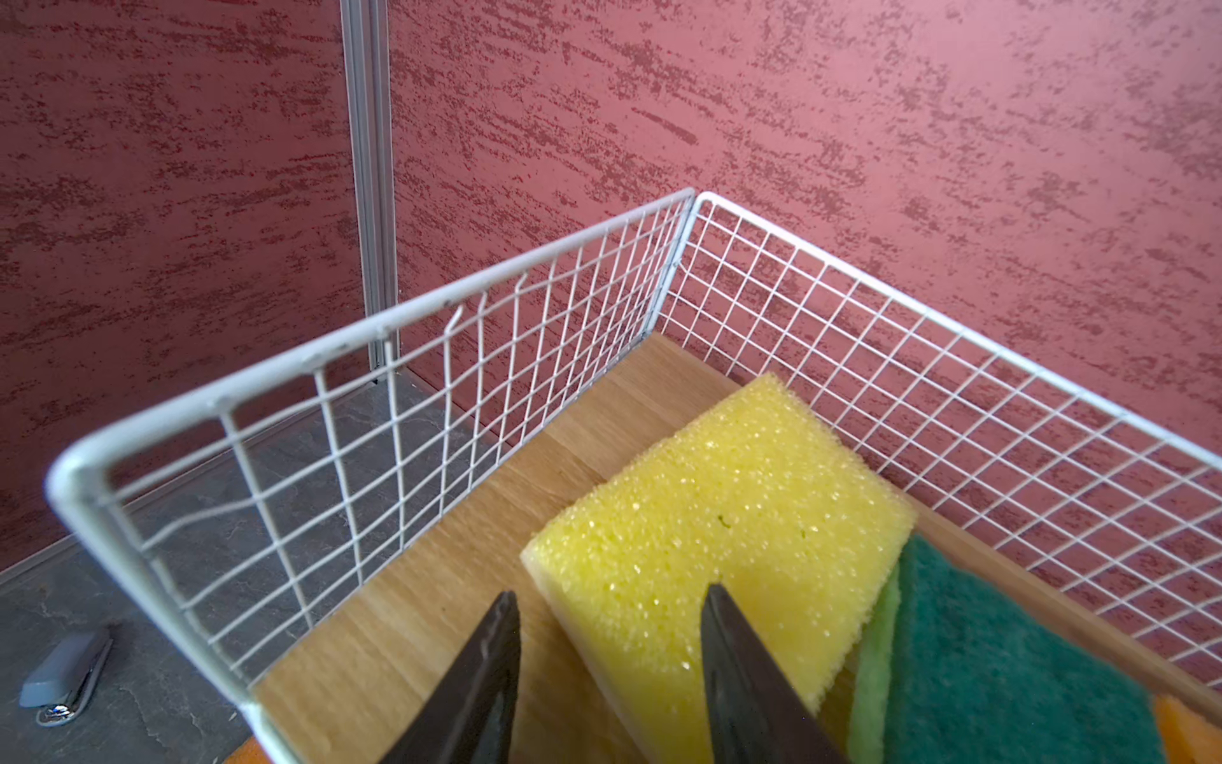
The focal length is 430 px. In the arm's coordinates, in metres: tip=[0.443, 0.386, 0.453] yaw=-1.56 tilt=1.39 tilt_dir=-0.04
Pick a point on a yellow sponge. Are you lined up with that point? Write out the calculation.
Yellow sponge: at (748, 505)
Spot straight below the gripper: (593, 627)
Gap right in the image ≈ 0.044 m
Gap up in the image ≈ 0.033 m
Image right, in the arm's axes = (cos(yaw), sin(yaw)) = (cos(-1.56), sin(-1.56)) = (0.011, -1.000)
Image up, in the arm's axes = (-sin(yaw), cos(yaw)) = (1.000, 0.011)
Move = gap right × image right + gap up × image up = 0.044 × (0.011, -1.000) + 0.033 × (1.000, 0.011) = (0.033, -0.044) m
Target = tip + move = (0.443, 0.386) + (0.033, -0.044) = (0.476, 0.342) m
Length of the move = √(0.033² + (-0.044)²) = 0.055 m
Lined up (within 0.02 m)? 0.055 ≥ 0.02, so no
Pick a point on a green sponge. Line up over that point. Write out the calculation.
Green sponge: at (995, 693)
Spot straight below the gripper: (593, 627)
Gap right in the image ≈ 0.107 m
Gap up in the image ≈ -0.005 m
Image right, in the arm's axes = (cos(yaw), sin(yaw)) = (cos(-1.56), sin(-1.56)) = (0.011, -1.000)
Image up, in the arm's axes = (-sin(yaw), cos(yaw)) = (1.000, 0.011)
Move = gap right × image right + gap up × image up = 0.107 × (0.011, -1.000) + (-0.005) × (1.000, 0.011) = (-0.004, -0.107) m
Target = tip + move = (0.443, 0.386) + (-0.004, -0.107) = (0.439, 0.279) m
Length of the move = √((-0.004)² + (-0.107)²) = 0.107 m
Lined up to begin with (within 0.02 m)? 0.107 ≥ 0.02, so no
